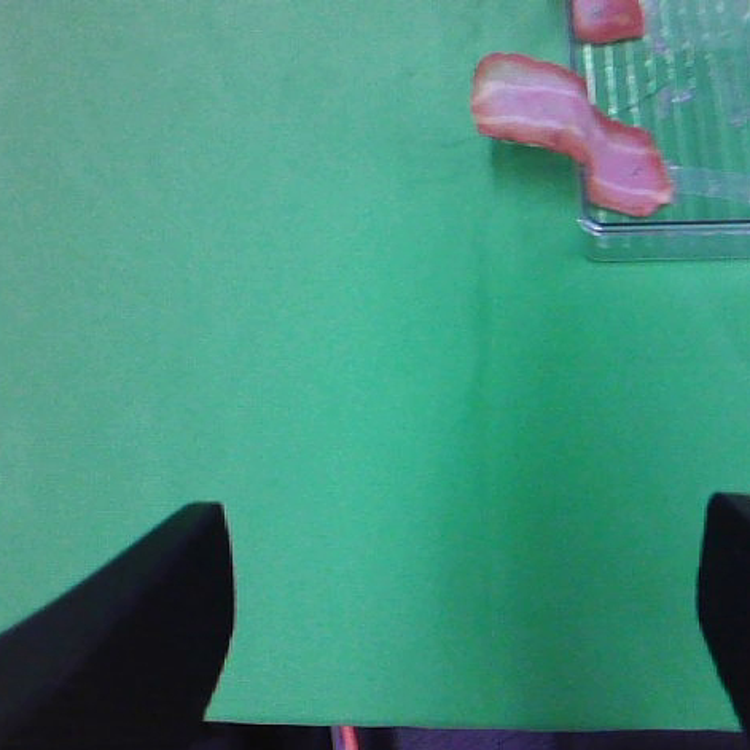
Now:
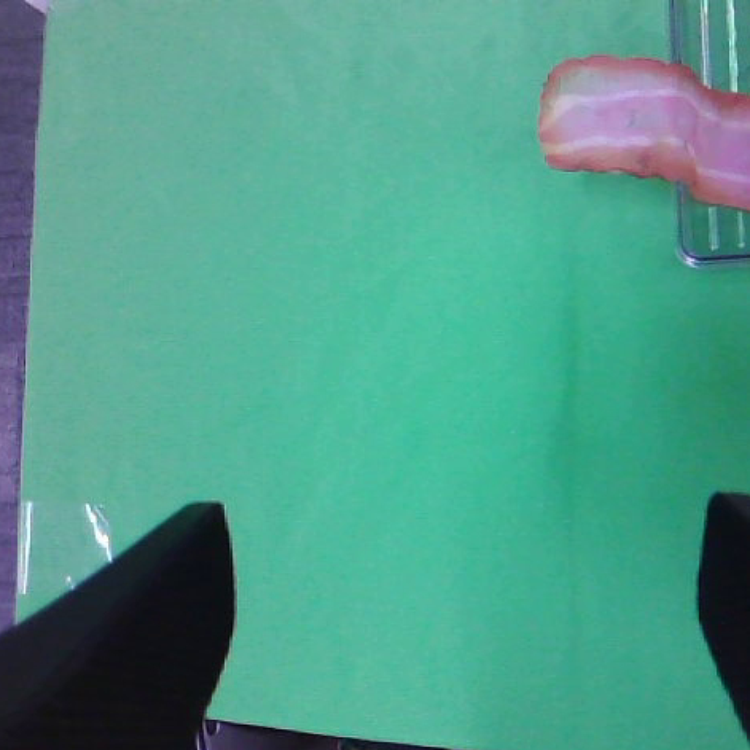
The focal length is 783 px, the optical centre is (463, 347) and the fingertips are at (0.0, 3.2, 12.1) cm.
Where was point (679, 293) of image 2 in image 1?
[578, 281]
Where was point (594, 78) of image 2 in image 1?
[515, 71]
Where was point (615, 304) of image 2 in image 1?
[521, 290]
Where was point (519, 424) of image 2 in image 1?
[432, 399]
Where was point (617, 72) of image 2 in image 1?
[532, 70]
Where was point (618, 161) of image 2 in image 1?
[535, 137]
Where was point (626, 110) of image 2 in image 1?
[540, 100]
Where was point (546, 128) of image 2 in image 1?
[478, 103]
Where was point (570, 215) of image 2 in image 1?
[481, 213]
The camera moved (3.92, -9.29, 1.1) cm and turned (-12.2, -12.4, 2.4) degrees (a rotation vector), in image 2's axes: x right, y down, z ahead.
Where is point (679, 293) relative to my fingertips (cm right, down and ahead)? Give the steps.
In image 1: (578, 281)
Lens distortion: small
With the camera's turn undone = (578, 281) rotated by (12.2, 12.4, -2.4) degrees = (763, 88)
Parallax in y = 88 - 293 = -205 px
Pixels from centre = 88 - 347 = -259 px
Depth = (focal length * move down - pixels from centre * move ahead) / parallax = (783 * (-9.29) - (-259) * 1.1) / (-205) = (-7274.07 - (-284.9)) / (-205) = -6989.17 / (-205) = 34.1 cm
Right of the camera = (x - centre x) * depth / focal length = (679 - 463) * 34.1 / 783 = 9.4 cm
Down from the camera = (y - centre y) * depth / focal length = (293 - 347) * 34.1 / 783 = -2.4 cm
From the fingertips = (right, down, depth) - fingertips = (9.4, -2.4, 34.1) - (0.0, 3.2, 12.1) = (9.4, -5.6, 22.0) cm
If I closed now, would that point be between the fingertips? no
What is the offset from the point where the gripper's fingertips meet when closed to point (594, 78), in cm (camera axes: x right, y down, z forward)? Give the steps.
In image 1: (515, 71)
Lens distortion: small
With the camera's turn undone = (515, 71) rotated by (12.2, 12.4, -2.4) degrees = (689, -158)
Parallax in y = -158 - 78 = -236 px
Pixels from centre = -158 - 347 = -505 px
Depth = (focal length * move down - pixels from centre * move ahead) / parallax = (783 * (-9.29) - (-505) * 1.1) / (-236) = (-7274.07 - (-555.5)) / (-236) = -6718.57 / (-236) = 28.5 cm
Right of the camera = (x - centre x) * depth / focal length = (594 - 463) * 28.5 / 783 = 4.8 cm
Down from the camera = (y - centre y) * depth / focal length = (78 - 347) * 28.5 / 783 = -9.8 cm
From the fingertips = (right, down, depth) - fingertips = (4.8, -9.8, 28.5) - (0.0, 3.2, 12.1) = (4.8, -13.0, 16.4) cm
If I closed now, would that point be between the fingertips? no
